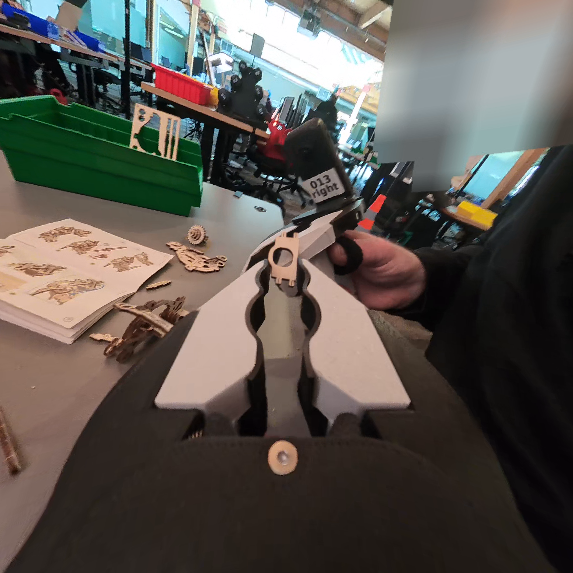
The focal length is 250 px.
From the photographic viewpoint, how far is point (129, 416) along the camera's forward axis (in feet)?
0.20

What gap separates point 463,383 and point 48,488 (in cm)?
33.3

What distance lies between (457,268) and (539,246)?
0.09m

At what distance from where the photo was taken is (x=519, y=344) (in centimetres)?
20.7

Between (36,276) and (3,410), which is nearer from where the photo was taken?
(3,410)

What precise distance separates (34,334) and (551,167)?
484 millimetres

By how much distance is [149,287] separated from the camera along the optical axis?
1.005 ft

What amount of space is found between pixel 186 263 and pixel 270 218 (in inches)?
13.25

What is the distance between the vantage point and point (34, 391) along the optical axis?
186mm

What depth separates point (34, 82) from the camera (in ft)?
7.61

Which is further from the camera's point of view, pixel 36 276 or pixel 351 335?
pixel 36 276

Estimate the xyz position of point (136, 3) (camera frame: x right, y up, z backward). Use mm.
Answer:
(-2945, 5556, -4801)

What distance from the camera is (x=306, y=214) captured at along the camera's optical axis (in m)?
0.26

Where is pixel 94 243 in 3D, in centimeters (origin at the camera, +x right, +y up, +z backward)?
(-26.2, 5.9, -33.2)

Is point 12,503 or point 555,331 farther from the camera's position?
point 555,331

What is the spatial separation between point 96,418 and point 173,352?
0.02 metres

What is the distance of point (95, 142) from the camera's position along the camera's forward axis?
376mm

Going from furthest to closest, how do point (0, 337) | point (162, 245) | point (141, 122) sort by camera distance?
point (141, 122), point (162, 245), point (0, 337)

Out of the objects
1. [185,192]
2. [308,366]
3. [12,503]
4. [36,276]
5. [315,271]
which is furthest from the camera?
[185,192]

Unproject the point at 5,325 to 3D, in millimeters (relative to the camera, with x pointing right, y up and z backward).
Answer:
(-250, -34, -216)

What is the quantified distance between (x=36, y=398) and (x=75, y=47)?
3616mm

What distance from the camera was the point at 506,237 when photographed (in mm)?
244

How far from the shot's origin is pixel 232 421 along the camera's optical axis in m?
0.07
